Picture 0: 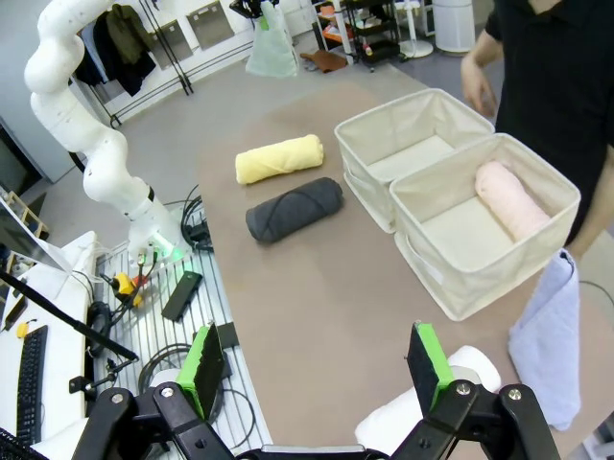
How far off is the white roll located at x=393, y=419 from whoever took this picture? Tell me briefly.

Looks like 407 mm.

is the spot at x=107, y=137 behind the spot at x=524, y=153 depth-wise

Yes

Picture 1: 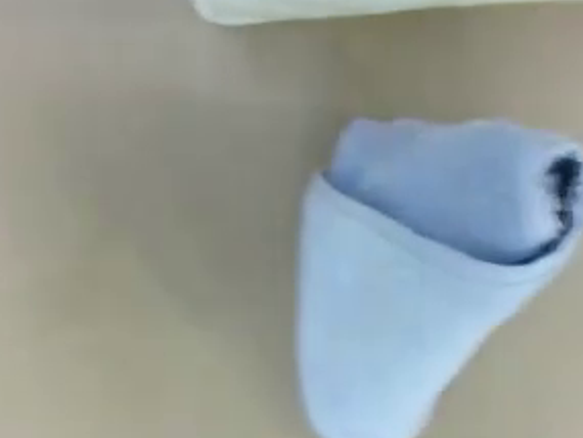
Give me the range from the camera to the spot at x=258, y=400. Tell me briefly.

The depth is 434 mm.

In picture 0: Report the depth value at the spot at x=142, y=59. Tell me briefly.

That's 3323 mm.

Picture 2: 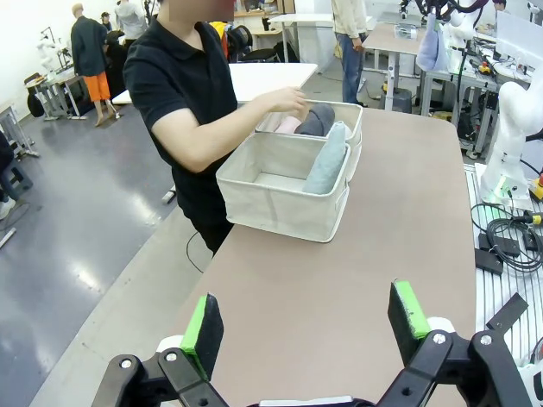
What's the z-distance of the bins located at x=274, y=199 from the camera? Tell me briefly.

I'd say 677 mm.

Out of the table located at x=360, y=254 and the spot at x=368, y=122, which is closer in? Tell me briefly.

The table located at x=360, y=254 is nearer the lens.

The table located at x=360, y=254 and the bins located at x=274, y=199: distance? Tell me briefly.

Approximately 229 mm.

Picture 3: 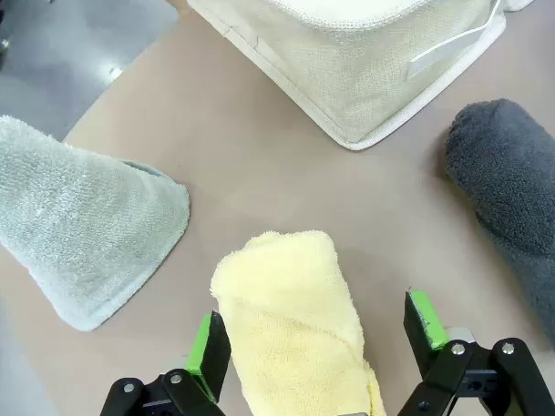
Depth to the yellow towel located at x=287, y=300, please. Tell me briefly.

The camera is 179 mm from the yellow towel located at x=287, y=300.

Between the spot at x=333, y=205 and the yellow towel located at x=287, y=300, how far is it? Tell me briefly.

Roughly 94 mm.

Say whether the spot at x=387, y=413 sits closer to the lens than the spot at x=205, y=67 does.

Yes

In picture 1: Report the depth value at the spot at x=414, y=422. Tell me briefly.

About 382 mm.

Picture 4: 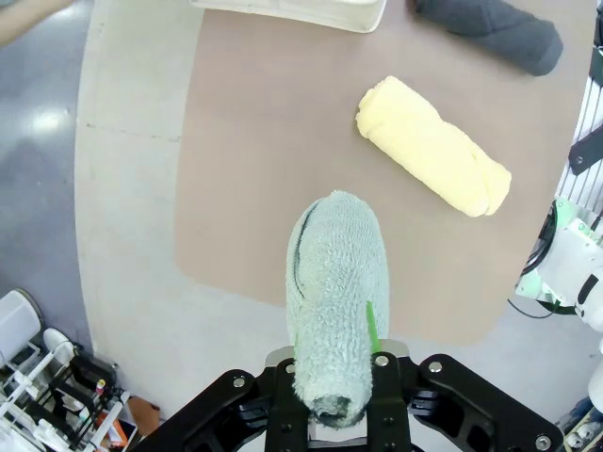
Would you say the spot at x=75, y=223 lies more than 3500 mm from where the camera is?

No

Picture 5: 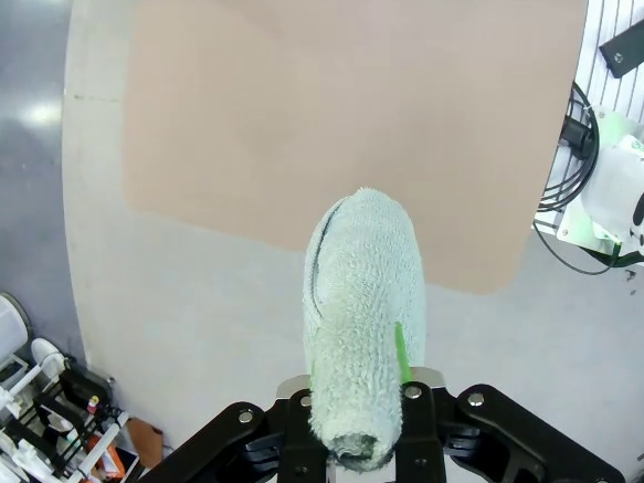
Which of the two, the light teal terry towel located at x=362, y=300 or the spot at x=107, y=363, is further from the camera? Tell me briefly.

The spot at x=107, y=363 lies farther out.

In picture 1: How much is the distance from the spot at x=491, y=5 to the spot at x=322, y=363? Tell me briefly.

Looks like 214 mm.

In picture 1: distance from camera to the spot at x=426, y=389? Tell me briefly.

338 mm or so.

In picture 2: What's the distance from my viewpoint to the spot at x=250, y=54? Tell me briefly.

Depth: 3521 mm.

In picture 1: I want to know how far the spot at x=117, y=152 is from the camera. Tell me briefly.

Its depth is about 399 mm.

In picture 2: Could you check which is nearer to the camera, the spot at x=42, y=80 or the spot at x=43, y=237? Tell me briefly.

The spot at x=43, y=237 sits closer.

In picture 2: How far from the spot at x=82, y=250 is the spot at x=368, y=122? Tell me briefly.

About 2064 mm.

